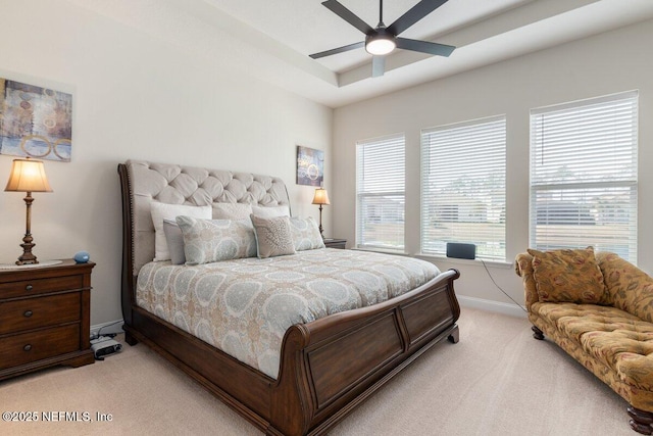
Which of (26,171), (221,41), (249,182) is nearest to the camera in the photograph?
(26,171)

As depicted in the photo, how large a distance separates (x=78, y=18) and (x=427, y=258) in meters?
4.42

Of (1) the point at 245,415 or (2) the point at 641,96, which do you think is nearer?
(1) the point at 245,415

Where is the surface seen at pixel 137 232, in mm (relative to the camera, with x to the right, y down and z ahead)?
(-1685, 127, 2793)

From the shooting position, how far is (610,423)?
5.63ft

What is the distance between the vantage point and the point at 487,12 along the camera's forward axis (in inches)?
119

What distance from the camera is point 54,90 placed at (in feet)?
8.54

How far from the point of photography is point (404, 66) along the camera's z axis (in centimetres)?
374

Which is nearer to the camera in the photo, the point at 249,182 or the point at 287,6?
the point at 287,6

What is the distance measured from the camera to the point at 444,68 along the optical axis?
379 cm

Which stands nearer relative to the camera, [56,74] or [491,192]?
[56,74]

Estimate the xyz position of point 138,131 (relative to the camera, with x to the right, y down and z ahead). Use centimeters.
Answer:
(-185, -85, 309)

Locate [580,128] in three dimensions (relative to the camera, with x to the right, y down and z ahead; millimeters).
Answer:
(2607, -923, 3225)

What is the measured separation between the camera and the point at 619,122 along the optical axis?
9.94 ft

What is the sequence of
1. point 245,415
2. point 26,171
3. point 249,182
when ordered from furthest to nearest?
point 249,182 > point 26,171 > point 245,415

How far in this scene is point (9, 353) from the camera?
206cm

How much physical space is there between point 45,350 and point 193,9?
2.98 m

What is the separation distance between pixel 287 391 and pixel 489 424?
1.16 m

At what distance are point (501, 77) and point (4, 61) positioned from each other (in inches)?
184

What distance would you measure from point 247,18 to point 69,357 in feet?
10.9

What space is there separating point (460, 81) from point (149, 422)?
175 inches

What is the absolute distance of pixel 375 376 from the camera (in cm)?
186

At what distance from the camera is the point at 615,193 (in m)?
3.04
